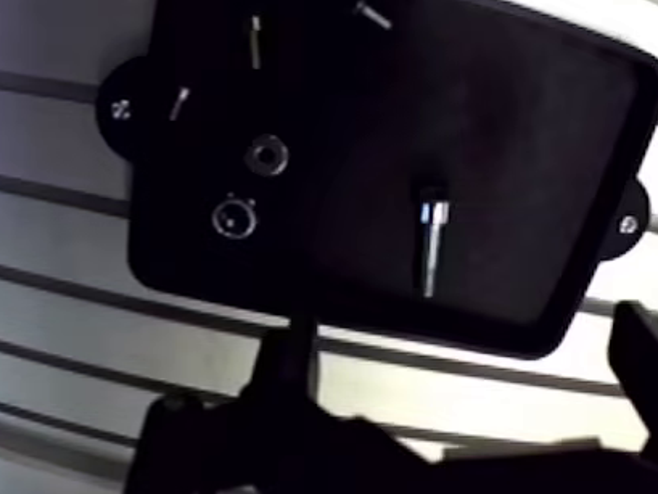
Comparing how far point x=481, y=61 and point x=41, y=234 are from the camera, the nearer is point x=481, y=61.
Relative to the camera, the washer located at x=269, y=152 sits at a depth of 24.5 cm.
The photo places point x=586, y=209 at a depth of 25.4 cm.
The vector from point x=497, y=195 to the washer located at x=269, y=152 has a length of 9.6 cm.
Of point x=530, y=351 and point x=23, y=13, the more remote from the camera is point x=530, y=351.
